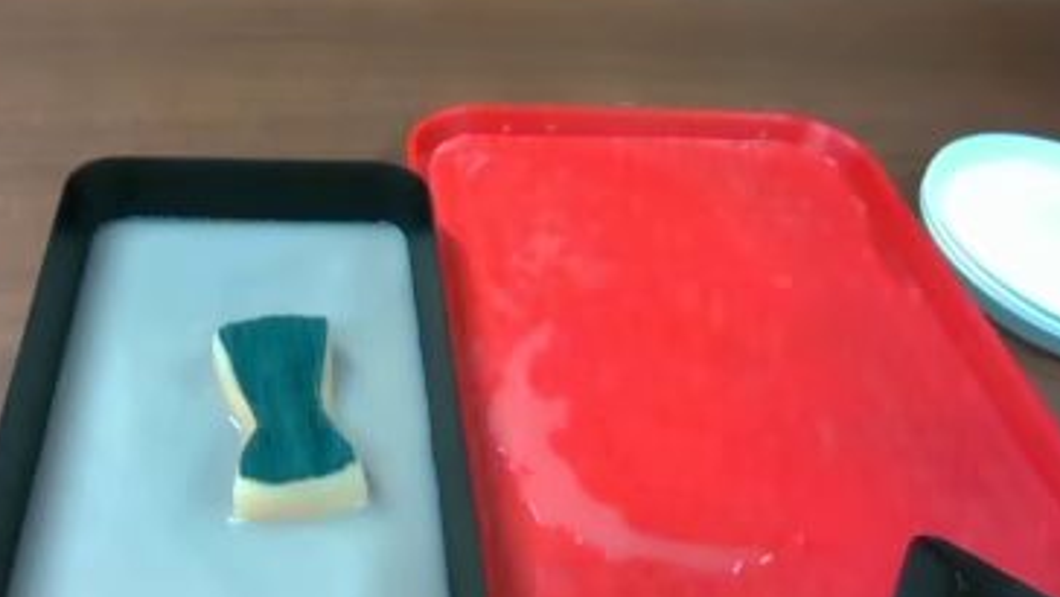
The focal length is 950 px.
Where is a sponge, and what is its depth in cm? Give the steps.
Location: (298, 470)
Edges: (276, 315), (303, 520)
Size in pixels = √((303 - 276)² + (520 - 315)²) = 207 px
True size ≈ 9.1 cm
Distance = focal length · true size / size in pixels = 950 · 9.1 / 207 = 41.8 cm
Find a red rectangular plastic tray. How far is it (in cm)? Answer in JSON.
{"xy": [752, 403], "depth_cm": 45.9}
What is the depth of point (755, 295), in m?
0.513
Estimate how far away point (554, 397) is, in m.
0.451
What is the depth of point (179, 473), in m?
0.402
